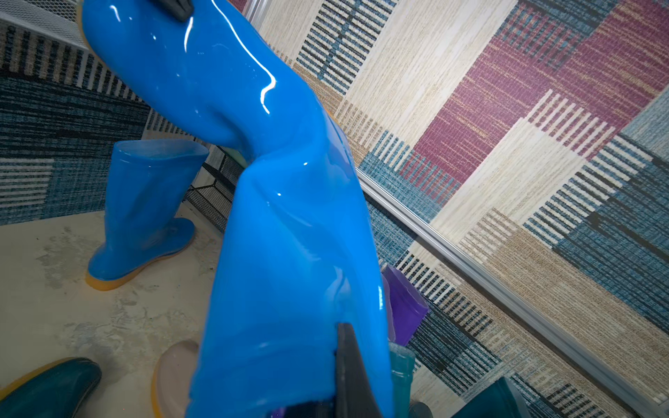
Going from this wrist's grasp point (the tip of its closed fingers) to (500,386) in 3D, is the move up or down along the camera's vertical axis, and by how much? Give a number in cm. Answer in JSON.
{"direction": "down", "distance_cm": 25.3}

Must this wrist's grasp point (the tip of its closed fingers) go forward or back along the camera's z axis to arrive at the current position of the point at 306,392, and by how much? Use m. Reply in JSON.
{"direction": "back", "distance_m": 0.032}

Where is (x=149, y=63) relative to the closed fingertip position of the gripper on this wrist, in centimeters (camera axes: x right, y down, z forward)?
(-13.2, -14.8, 7.5)

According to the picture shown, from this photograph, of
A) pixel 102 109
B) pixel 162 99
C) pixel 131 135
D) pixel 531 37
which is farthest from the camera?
pixel 131 135

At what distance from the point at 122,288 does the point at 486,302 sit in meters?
0.776

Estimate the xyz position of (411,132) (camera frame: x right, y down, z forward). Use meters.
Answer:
(0.185, -0.158, 0.537)

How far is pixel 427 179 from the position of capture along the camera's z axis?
0.547 metres

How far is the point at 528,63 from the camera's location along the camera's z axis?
44.7cm

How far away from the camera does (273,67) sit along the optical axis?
0.201 m

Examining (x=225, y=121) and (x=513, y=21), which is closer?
(x=225, y=121)

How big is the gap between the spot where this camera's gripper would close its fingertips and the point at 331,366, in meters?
0.024

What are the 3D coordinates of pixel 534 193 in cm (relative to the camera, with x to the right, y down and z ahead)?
(42.0, -2.6, 48.4)

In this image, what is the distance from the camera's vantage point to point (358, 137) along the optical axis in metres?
0.578

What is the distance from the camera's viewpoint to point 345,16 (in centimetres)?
53.9

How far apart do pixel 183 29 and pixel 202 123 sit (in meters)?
0.064

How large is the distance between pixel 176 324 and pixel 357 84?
0.607 meters

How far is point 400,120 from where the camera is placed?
0.539m

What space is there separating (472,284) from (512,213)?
0.586 feet

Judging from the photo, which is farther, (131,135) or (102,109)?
(131,135)

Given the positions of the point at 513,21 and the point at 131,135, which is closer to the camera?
the point at 513,21

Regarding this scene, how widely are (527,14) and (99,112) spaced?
0.841 meters

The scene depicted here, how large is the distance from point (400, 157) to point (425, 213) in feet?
0.459

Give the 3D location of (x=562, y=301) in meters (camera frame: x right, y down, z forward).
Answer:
(0.498, 0.188, 0.504)

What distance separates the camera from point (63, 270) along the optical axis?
41.1 centimetres

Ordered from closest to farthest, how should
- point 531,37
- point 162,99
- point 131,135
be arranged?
point 162,99
point 531,37
point 131,135

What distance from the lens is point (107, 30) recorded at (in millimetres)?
151

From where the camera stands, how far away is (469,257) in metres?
0.539
